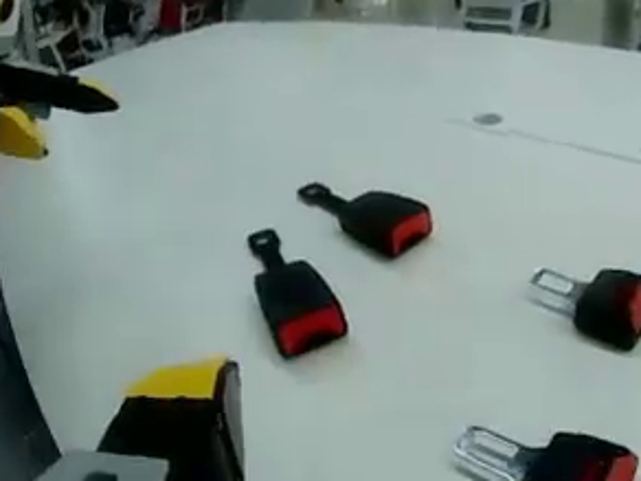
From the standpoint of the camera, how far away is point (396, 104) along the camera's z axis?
70.2 centimetres

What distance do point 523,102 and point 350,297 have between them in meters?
0.485

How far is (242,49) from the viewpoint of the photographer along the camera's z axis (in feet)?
4.263

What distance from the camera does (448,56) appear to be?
0.938 m

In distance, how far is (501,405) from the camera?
241 mm

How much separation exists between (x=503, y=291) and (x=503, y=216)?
10.4cm

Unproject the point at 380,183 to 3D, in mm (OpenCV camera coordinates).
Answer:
(64, -61, 491)

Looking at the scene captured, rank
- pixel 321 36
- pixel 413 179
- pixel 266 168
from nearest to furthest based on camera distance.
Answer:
1. pixel 413 179
2. pixel 266 168
3. pixel 321 36

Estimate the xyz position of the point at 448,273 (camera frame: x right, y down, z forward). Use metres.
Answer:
(0.097, 0.026, 0.347)

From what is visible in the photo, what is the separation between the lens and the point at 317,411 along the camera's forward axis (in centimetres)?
26.8

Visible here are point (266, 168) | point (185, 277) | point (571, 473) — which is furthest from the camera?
point (266, 168)

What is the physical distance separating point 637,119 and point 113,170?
2.547 feet

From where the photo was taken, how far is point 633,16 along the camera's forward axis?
7.091ft

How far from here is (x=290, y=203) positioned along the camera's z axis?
19.12 inches

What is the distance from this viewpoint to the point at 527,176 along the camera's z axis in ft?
1.470

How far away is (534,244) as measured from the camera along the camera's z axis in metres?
0.353

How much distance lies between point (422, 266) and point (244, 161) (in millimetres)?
319

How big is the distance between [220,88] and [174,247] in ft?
1.911

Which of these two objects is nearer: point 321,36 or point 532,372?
point 532,372

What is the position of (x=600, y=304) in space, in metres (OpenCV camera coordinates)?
(0.169, 0.045, 0.250)

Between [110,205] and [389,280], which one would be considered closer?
[389,280]

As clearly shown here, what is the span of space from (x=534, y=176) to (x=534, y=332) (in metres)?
0.228

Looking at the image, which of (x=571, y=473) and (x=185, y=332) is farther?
(x=185, y=332)
